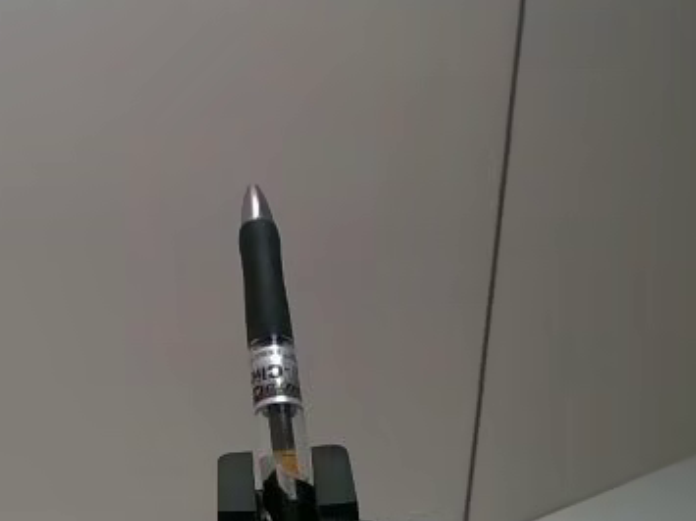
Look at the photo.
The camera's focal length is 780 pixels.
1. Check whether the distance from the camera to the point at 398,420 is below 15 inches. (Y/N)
N
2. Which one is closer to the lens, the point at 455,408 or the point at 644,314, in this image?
The point at 455,408
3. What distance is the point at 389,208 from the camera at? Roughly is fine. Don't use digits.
Nineteen inches
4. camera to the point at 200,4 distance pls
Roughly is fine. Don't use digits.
Fifteen inches
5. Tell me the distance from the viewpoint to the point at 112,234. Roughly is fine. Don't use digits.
Fourteen inches
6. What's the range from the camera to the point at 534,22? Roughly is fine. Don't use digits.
Twenty-one inches
